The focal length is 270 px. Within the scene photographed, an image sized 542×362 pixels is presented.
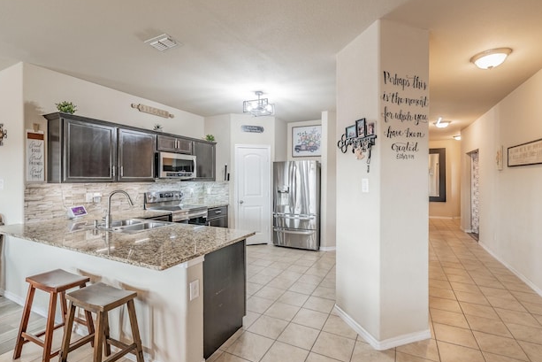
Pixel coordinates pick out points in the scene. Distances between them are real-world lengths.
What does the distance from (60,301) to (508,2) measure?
4.09 m

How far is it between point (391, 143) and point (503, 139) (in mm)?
3292

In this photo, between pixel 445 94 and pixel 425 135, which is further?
pixel 445 94

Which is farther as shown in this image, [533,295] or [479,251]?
[479,251]

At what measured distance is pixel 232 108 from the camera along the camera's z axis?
4.87 meters

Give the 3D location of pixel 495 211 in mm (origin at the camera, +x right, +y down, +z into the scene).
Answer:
(3706, 510, 4530)

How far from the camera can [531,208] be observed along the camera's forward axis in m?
3.32

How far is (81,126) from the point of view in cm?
307

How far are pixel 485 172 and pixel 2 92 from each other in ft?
23.8

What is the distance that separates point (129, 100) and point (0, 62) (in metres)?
1.36

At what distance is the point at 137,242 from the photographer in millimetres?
2055

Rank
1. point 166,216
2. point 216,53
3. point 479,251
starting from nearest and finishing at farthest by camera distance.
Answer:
1. point 216,53
2. point 166,216
3. point 479,251

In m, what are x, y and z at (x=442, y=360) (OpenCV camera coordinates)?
(1.25, 1.30, 1.99)

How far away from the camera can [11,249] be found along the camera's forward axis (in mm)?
2872

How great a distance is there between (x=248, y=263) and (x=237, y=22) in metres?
3.30

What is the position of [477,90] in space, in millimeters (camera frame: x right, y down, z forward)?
(2817, -1234, 3753)

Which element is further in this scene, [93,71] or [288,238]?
[288,238]

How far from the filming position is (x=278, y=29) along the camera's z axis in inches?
89.0

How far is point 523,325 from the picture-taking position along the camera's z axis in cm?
248

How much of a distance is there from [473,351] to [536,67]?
3.01 m

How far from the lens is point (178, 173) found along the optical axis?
4341 millimetres

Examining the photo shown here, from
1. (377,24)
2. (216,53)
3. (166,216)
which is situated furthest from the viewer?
(166,216)

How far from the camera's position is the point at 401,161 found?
2.17 metres
